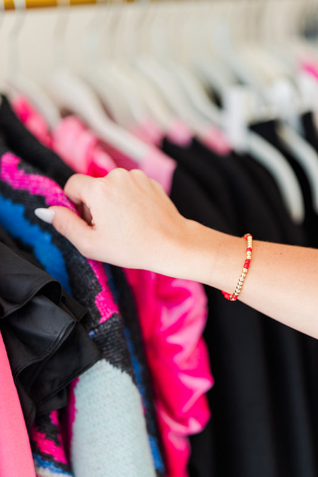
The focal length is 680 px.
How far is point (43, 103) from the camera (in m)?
0.838
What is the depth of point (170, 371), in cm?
71.1
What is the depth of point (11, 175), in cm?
64.6
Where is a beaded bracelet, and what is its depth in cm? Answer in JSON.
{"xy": [243, 272], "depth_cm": 59.3}
